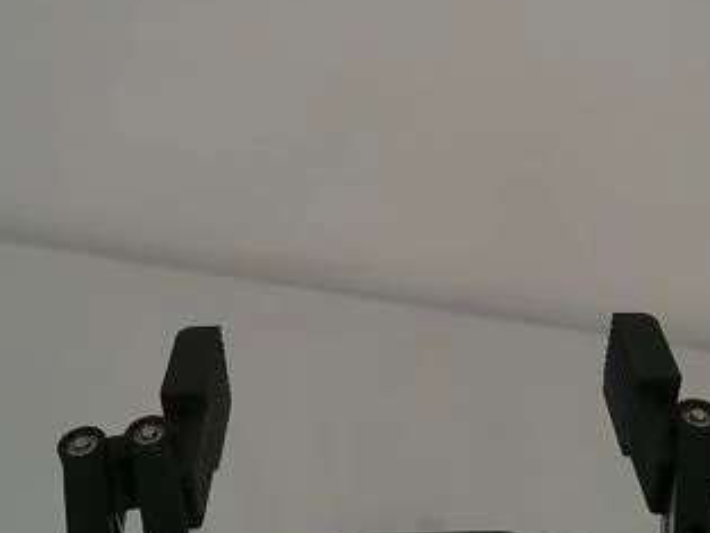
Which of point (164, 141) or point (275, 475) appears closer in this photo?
point (275, 475)

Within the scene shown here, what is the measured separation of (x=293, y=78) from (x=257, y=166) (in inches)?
2.10

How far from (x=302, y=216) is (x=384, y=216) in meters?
0.044

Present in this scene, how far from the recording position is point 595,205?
408 mm

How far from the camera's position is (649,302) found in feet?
1.391

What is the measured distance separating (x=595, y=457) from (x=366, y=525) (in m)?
0.097

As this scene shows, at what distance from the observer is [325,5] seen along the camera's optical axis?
0.397m

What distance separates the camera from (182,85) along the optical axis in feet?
1.444

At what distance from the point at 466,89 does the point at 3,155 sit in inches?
10.29

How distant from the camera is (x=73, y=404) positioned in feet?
1.196

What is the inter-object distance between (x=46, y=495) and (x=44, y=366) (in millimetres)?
74

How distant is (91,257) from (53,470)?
0.158 metres

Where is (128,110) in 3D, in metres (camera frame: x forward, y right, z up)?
(0.456, -0.115, 0.080)

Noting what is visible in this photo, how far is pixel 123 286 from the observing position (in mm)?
444

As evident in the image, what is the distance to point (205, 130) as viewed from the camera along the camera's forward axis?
449 mm

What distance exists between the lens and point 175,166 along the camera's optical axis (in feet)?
1.527

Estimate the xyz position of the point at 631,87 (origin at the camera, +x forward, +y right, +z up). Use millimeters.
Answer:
(375, 118, 77)

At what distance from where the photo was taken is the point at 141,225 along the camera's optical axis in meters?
0.489

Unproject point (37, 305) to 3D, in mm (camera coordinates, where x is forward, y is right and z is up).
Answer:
(424, -149, -18)
